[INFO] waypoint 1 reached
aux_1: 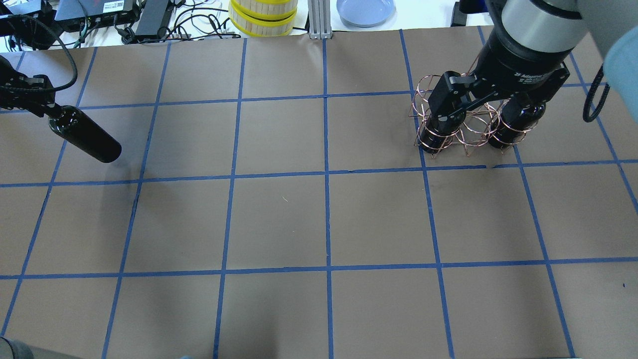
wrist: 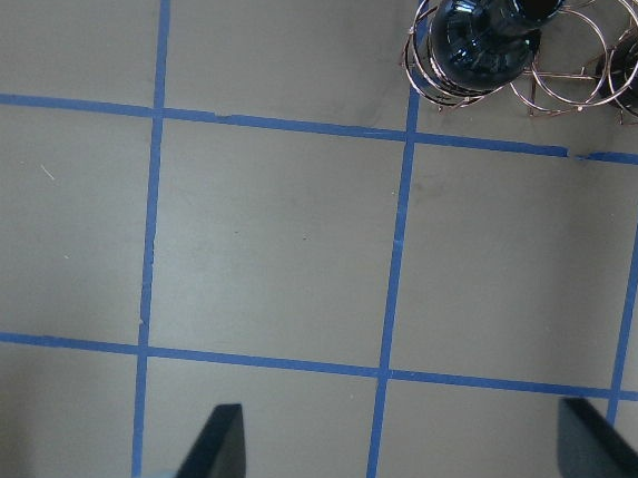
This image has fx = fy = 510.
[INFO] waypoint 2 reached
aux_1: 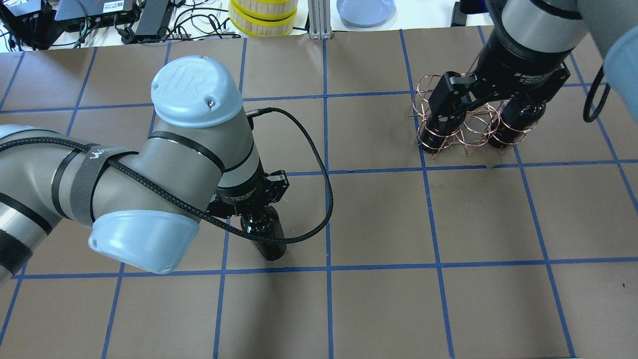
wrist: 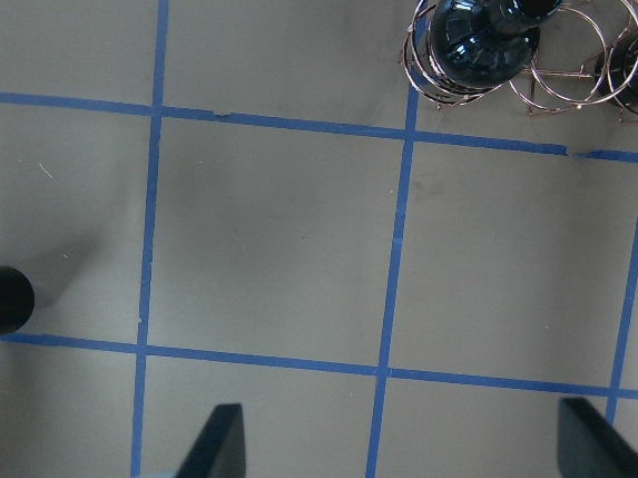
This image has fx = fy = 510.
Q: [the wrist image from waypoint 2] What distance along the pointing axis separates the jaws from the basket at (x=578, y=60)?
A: 13.7 inches ahead.
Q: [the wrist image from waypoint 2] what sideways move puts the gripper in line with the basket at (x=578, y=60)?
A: For the basket at (x=578, y=60): 7.7 inches right.
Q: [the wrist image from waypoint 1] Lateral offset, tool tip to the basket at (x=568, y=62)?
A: My estimate is 7.4 inches right.
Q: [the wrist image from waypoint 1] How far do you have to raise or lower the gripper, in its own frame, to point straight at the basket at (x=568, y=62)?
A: 7.1 inches up in the wrist view.
